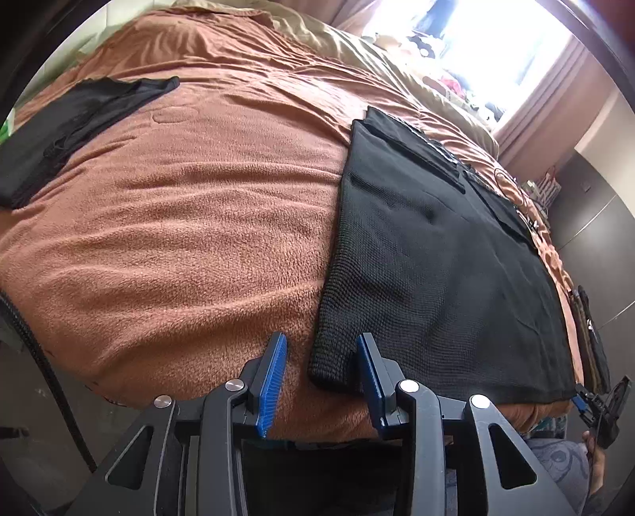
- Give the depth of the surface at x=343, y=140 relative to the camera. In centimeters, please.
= 27.7
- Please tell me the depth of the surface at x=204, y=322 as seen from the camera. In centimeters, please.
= 10.0
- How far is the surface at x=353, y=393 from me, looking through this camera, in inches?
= 4.4
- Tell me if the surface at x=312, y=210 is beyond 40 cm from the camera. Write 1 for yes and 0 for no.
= 0
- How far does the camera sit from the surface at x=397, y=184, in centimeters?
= 25.8
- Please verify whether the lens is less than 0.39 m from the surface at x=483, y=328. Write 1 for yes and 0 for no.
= 1
